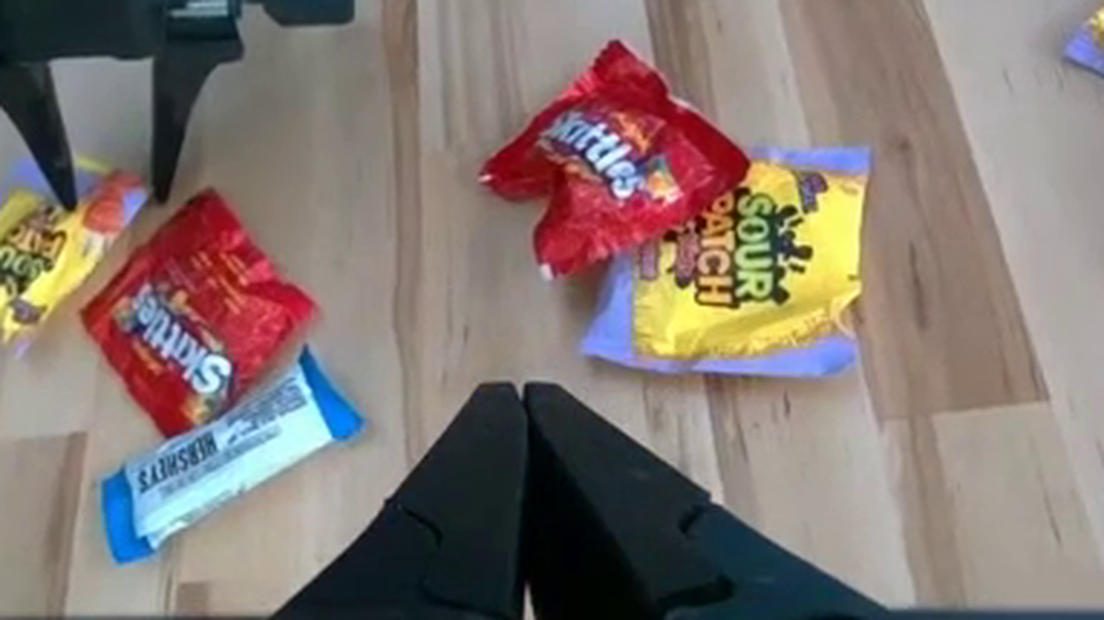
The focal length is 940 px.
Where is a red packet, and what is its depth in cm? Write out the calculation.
Location: (197, 318)
Edges: (123, 379), (264, 256)
Size in pixels = sqrt((264 - 123)^2 + (379 - 256)^2) = 187 px
Real size ≈ 7.1 cm
Distance = focal length * real size / size in pixels = 940 * 7.1 / 187 = 35.7 cm
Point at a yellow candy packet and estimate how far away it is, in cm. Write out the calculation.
Location: (727, 295)
Edges: (631, 253), (858, 264)
Size in pixels = sqrt((858 - 631)^2 + (264 - 253)^2) = 227 px
Real size ≈ 6.5 cm
Distance = focal length * real size / size in pixels = 940 * 6.5 / 227 = 26.9 cm
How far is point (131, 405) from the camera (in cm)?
34.3
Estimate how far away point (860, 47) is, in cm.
30.6
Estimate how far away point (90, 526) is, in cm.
32.8
